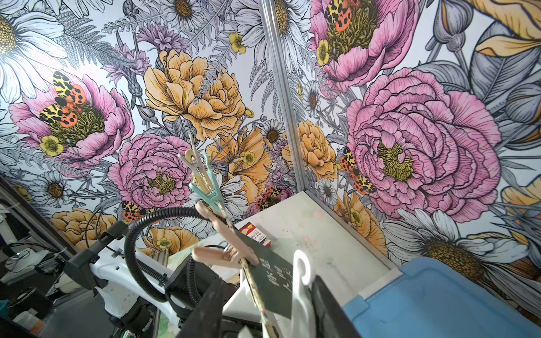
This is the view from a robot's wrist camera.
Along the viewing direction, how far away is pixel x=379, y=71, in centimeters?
40.7 cm
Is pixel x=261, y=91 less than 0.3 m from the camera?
No
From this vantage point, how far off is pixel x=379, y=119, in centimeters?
45.2 cm
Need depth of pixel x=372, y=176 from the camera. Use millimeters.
542 mm
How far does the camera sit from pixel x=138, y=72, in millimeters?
620 mm
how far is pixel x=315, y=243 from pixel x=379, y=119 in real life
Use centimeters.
43.5 cm
